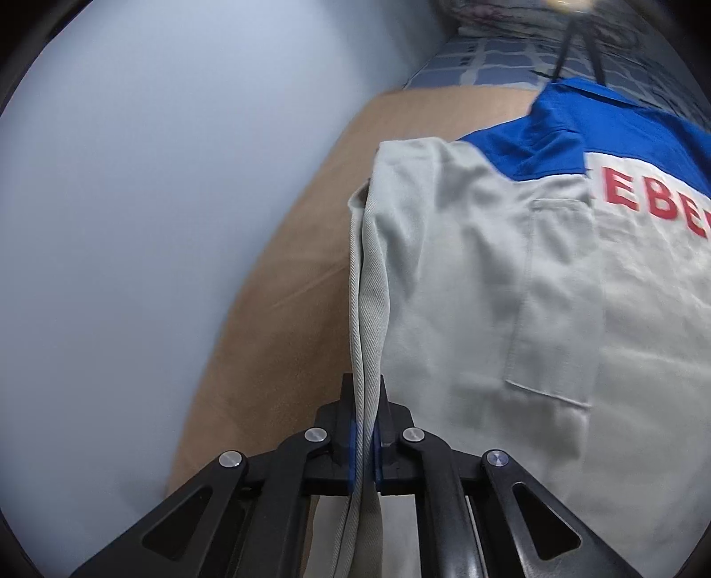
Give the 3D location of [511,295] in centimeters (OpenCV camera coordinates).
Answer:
(9.7, -0.6, 15.1)

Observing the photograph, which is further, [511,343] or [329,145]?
[329,145]

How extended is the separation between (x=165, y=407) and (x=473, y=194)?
0.390 m

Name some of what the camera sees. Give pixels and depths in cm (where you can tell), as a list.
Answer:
- blue checked sheet [497, 66]
- plain pale wall [155, 177]: 19.2 cm
- stand [593, 55]

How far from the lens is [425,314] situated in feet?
0.565

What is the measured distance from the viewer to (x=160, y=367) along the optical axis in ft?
0.813

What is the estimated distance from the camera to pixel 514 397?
0.426ft

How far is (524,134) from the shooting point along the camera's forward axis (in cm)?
20.1

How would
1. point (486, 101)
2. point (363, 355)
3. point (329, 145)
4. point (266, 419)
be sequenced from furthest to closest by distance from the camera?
point (329, 145), point (486, 101), point (266, 419), point (363, 355)

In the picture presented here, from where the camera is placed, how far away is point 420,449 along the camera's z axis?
0.069m

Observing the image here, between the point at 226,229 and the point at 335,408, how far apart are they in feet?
0.858

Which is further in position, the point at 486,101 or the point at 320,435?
the point at 486,101

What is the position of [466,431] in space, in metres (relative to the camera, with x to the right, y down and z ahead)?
(0.065, 0.074, 0.138)

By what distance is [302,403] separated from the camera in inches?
7.73

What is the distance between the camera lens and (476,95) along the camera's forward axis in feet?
0.906

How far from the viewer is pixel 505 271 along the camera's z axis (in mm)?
157

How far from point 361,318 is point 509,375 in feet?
0.318

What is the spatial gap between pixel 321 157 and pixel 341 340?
0.282 meters
